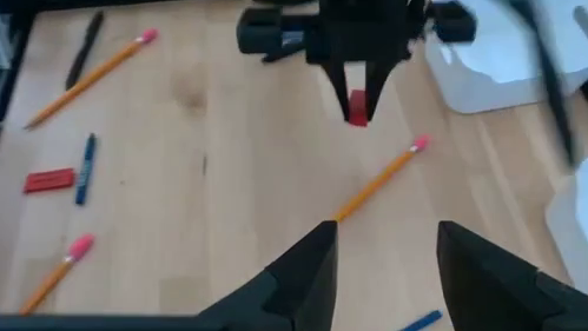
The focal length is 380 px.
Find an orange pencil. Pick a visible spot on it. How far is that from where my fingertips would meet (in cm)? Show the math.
Where the fingertips would meet: pixel (386, 244), depth ≈ 10.9 cm
Orange pencil: pixel (149, 37), depth ≈ 51.6 cm
Ahead = object depth − fingertip depth = 51.6 − 10.9 = 40.7 cm
Right of the fingertips ≈ -28.3 cm
Down from the fingertips ≈ -21.2 cm
Distance = √(ahead² + right² + down²) = √(40.7² + (-28.3)² + (-21.2)²) = 53.9 cm
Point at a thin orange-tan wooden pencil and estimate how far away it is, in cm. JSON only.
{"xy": [350, 207], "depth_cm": 40.5}
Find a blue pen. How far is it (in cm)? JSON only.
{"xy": [434, 316], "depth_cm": 35.6}
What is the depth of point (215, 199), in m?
0.409
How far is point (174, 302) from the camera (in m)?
0.357
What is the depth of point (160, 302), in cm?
35.6
